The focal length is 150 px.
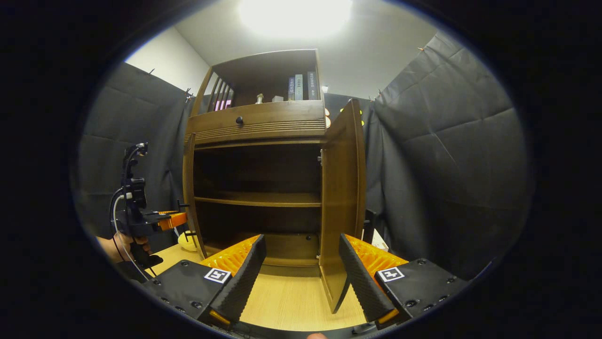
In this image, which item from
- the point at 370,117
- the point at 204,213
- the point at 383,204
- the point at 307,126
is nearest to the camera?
the point at 307,126

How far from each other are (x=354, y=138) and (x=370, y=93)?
1659 mm

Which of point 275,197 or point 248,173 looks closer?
point 275,197

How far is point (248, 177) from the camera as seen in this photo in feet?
2.54

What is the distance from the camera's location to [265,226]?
0.81m

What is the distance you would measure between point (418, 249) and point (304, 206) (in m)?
0.77

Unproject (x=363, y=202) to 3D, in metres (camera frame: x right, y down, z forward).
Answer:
(0.076, 0.041, 0.172)

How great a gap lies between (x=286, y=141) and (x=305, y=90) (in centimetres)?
37.3

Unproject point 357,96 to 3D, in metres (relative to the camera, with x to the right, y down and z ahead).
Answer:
(0.591, -0.938, 1.360)

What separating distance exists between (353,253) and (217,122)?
578 mm

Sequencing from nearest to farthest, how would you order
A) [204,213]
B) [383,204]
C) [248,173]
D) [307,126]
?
[307,126], [204,213], [248,173], [383,204]

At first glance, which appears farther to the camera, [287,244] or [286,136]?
[287,244]

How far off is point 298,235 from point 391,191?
718 mm

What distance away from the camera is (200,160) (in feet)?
1.81

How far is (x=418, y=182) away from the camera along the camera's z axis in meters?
0.68

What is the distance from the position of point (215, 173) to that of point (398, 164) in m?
1.13

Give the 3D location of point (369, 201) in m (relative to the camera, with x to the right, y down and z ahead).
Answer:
(0.540, 0.257, 1.113)

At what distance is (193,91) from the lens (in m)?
1.03

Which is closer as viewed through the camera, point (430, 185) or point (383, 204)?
point (430, 185)

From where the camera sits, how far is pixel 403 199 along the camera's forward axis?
2.631 ft

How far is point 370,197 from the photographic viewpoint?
3.656 feet

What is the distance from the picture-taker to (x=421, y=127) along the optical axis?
0.62 metres

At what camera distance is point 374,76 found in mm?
1229
